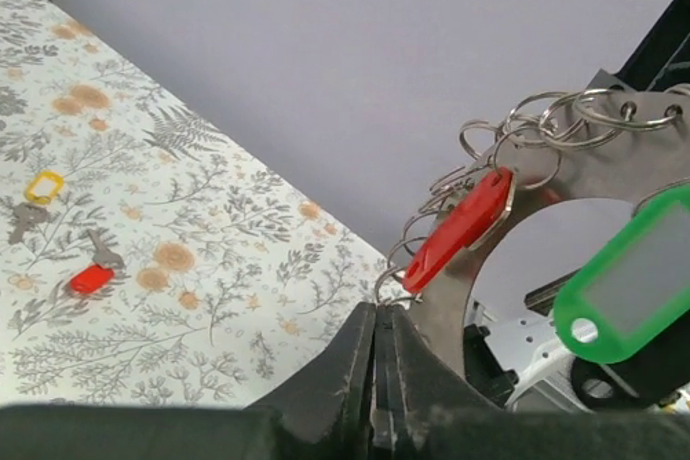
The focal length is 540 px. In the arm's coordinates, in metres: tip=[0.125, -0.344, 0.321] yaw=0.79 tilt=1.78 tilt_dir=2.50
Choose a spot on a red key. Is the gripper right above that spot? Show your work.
Red key: pixel (94, 277)
Spot straight below the gripper: below the picture
Gap right in the picture ≈ -0.113 m
Gap up in the picture ≈ 0.259 m
Picture right, in the arm's axes = (cos(yaw), sin(yaw)) = (cos(0.79), sin(0.79)) = (0.704, 0.710)
Picture up, in the arm's axes = (-sin(yaw), cos(yaw)) = (-0.710, 0.704)
Move = gap right * picture right + gap up * picture up = -0.113 * (0.704, 0.710) + 0.259 * (-0.710, 0.704) = (-0.263, 0.102) m
Goal = tip + move = (0.125, -0.344) + (-0.263, 0.102) = (-0.138, -0.242) m
Length of the move = sqrt((-0.263)^2 + 0.102^2) = 0.282 m
Lined up (within 0.02 m)? 0.282 >= 0.02, so no
